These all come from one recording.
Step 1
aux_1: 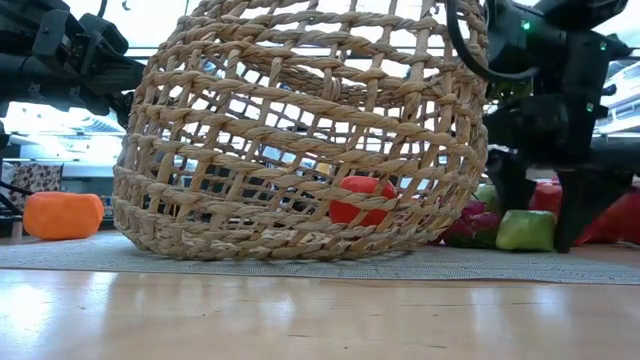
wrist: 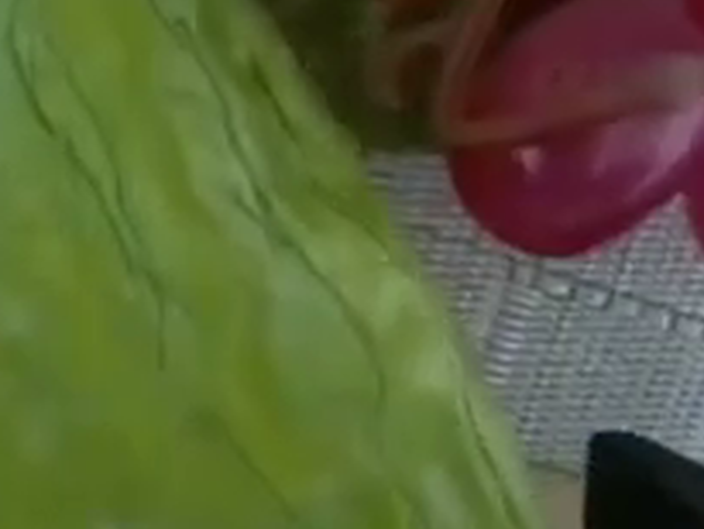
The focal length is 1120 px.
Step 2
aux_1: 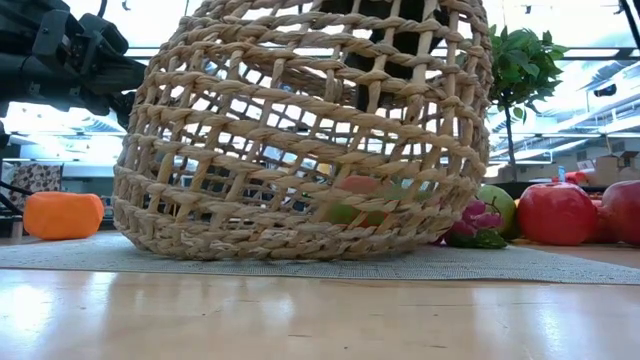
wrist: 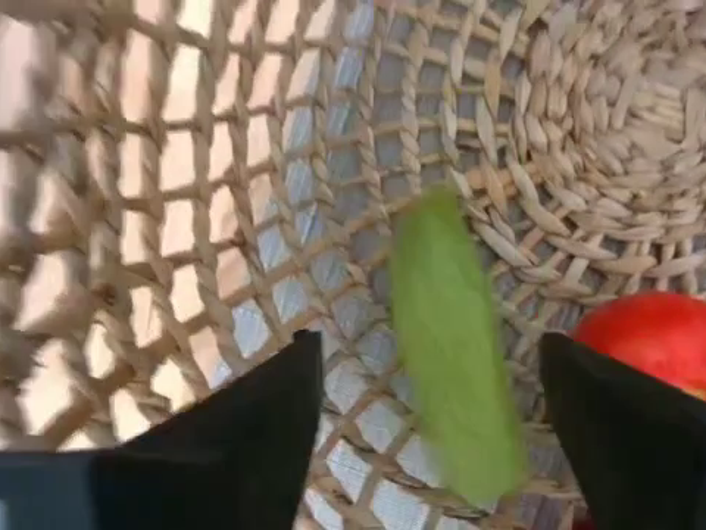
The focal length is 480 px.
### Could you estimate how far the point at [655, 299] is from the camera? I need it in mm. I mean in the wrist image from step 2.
170

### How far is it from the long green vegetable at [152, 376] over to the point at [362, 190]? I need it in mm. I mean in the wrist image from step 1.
20

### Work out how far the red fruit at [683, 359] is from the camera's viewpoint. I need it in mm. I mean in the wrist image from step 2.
154

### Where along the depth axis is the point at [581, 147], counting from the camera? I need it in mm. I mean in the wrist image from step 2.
203

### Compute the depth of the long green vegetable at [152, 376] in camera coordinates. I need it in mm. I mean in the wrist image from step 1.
72

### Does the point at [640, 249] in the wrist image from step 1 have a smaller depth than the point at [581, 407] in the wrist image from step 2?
No

